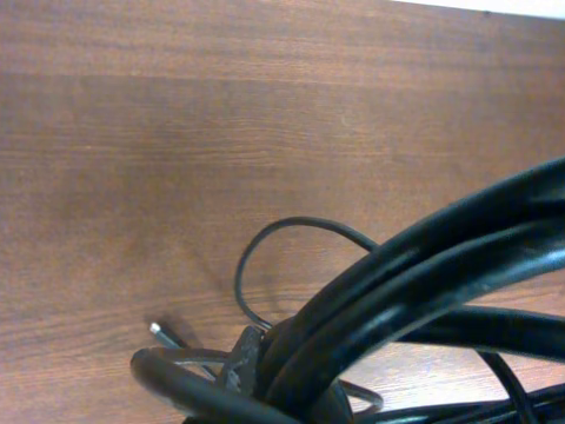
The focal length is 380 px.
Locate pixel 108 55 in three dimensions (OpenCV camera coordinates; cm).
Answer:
(-18.5, -16.6, 40.3)

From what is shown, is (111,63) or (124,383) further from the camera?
(111,63)

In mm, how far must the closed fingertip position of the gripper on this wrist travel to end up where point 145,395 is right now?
270

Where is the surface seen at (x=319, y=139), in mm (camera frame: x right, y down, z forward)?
(41, -81, 431)

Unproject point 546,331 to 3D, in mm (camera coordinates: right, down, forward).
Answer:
(45, 20, 64)

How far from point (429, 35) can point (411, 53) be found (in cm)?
5.0

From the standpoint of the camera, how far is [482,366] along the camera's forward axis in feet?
1.280

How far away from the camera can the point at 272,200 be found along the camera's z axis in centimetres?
39.3

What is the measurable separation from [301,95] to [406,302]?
412 mm

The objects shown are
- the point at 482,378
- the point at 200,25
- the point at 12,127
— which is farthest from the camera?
the point at 200,25

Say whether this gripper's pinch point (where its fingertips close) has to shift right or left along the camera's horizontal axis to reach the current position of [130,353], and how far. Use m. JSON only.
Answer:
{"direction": "left", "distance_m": 0.126}

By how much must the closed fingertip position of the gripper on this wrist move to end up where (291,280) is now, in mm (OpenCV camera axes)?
(10, 33, 276)

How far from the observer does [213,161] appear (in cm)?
39.2

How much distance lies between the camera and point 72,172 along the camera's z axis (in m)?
0.355

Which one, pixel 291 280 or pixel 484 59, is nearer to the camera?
pixel 291 280

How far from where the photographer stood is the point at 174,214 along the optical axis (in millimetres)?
365

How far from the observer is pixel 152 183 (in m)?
0.370

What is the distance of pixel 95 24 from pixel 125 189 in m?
0.197

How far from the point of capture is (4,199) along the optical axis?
0.333m

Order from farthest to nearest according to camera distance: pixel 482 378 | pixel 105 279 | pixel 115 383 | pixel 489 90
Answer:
pixel 489 90, pixel 482 378, pixel 105 279, pixel 115 383

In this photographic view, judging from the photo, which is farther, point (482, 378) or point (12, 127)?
point (482, 378)

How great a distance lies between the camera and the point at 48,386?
29.7cm

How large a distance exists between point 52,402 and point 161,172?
21.3 cm

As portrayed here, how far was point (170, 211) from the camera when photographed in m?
0.365

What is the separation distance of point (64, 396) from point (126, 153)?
0.713ft

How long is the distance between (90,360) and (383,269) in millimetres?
321

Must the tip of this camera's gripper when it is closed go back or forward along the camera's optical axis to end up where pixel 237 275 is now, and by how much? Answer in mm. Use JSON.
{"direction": "forward", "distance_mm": 265}
